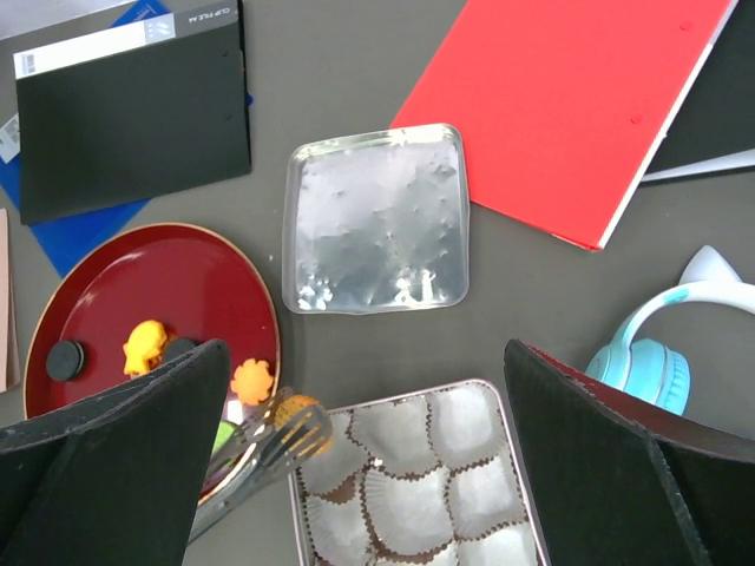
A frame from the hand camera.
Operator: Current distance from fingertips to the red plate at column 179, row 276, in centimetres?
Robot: 41.9 centimetres.
